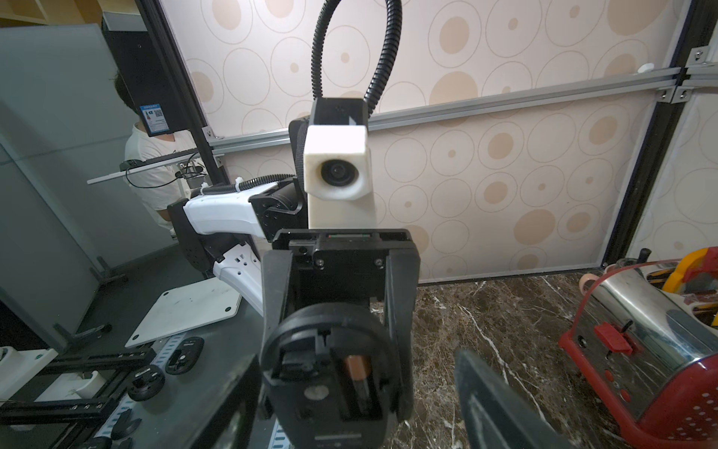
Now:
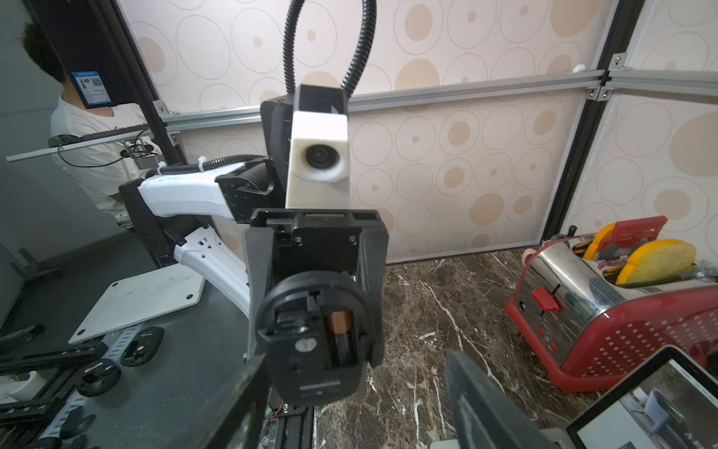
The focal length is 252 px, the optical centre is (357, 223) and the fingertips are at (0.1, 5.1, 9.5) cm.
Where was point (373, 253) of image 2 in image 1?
[400, 279]
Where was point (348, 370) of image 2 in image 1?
[370, 423]
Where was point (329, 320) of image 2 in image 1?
[344, 364]
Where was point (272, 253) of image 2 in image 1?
[289, 278]
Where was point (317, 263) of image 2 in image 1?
[341, 287]
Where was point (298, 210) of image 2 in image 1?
[321, 230]
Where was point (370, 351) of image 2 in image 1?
[395, 401]
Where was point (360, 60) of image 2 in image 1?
[384, 68]
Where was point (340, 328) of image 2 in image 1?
[357, 373]
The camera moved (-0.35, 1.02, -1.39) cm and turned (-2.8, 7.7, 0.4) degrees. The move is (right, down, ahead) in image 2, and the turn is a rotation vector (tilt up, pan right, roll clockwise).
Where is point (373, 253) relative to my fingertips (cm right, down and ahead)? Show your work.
In image 1: (400, 279)
Lens distortion: small, but non-square pixels can throw off triangulation
Depth ≈ 17.1 cm
Right of the camera = (x - centre x) × depth / focal length = (373 - 357) × 17.1 / 252 = 1.1 cm
Down from the camera = (y - centre y) × depth / focal length = (253 - 223) × 17.1 / 252 = 2.0 cm
Offset = (right, down, depth) - fingertips = (1.1, 2.0, 17.1) - (0.1, 5.1, 9.5) = (1.0, -3.1, 7.6) cm
Between the fingers? no
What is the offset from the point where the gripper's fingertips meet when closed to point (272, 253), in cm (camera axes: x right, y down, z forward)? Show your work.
In image 1: (289, 278)
Lens distortion: small, but non-square pixels can throw off triangulation
Depth ≈ 15.9 cm
Right of the camera = (x - centre x) × depth / focal length = (272 - 357) × 15.9 / 252 = -5.4 cm
Down from the camera = (y - centre y) × depth / focal length = (253 - 223) × 15.9 / 252 = 1.9 cm
Offset = (right, down, depth) - fingertips = (-5.4, 1.9, 15.9) - (0.1, 5.1, 9.5) = (-5.5, -3.2, 6.4) cm
Between the fingers? no
